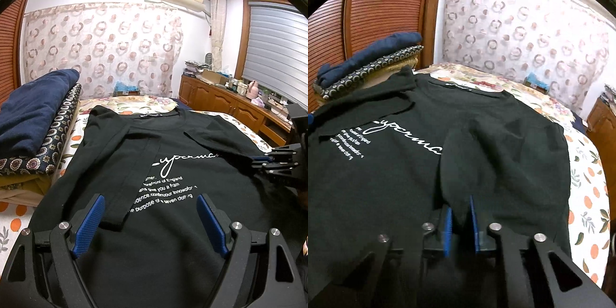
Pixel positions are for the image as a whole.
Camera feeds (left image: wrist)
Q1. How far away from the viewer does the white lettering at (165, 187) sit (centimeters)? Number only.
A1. 19.2

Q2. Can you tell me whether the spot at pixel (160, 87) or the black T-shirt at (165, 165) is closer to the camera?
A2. black T-shirt at (165, 165)

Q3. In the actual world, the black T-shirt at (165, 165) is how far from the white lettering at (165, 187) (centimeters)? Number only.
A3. 4.2

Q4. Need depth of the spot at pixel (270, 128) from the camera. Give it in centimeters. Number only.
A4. 93.8

